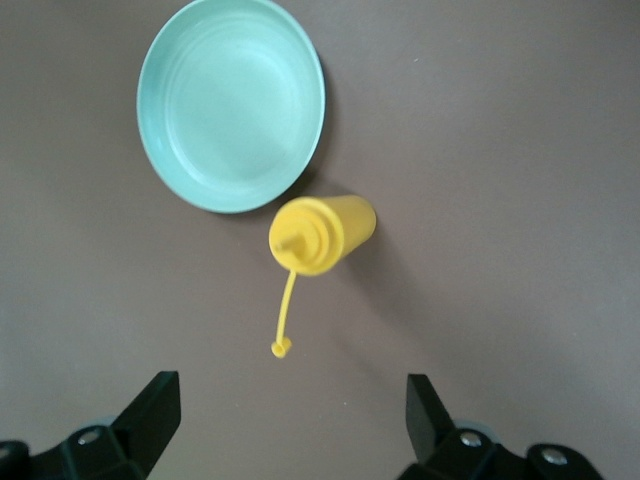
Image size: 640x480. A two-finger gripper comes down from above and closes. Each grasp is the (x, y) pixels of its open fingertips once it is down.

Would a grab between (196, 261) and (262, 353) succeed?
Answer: No

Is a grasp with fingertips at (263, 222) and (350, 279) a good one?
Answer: Yes

